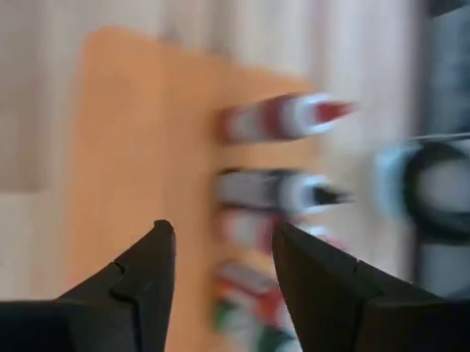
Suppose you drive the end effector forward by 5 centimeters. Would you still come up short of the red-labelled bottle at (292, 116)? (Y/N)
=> Y
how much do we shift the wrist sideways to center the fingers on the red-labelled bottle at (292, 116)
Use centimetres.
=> right: 5.5
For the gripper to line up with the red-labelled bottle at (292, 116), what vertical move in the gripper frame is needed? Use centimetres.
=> up: 1.9
